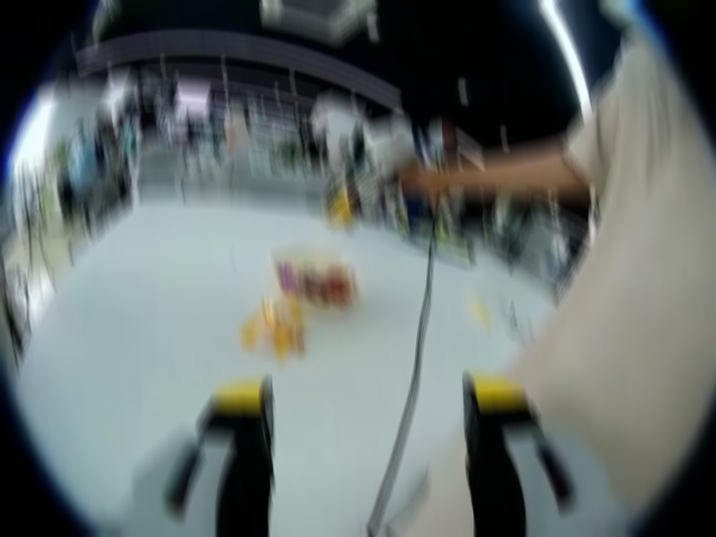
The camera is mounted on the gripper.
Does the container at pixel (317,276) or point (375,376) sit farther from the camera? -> the container at pixel (317,276)
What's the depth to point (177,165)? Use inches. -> 51.8 inches
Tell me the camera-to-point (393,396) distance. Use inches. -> 12.6 inches
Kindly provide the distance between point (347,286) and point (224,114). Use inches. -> 278.8 inches
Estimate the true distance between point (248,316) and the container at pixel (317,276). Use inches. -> 7.9 inches
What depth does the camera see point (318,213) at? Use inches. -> 44.1 inches
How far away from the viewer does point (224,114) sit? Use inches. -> 178.9 inches
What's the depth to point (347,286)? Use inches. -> 21.2 inches
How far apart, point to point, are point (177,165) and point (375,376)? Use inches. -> 82.6 inches
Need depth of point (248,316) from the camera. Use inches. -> 14.6 inches
